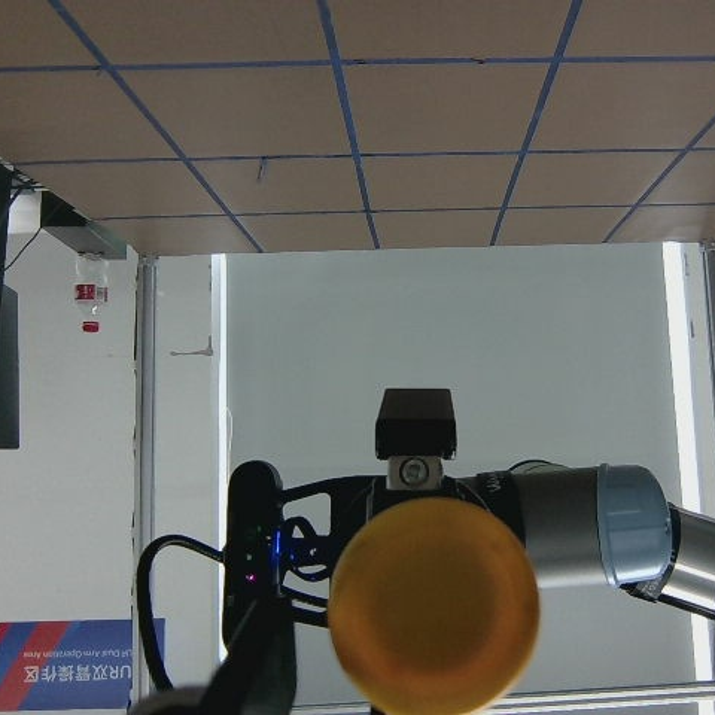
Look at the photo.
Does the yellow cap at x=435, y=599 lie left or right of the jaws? Left.
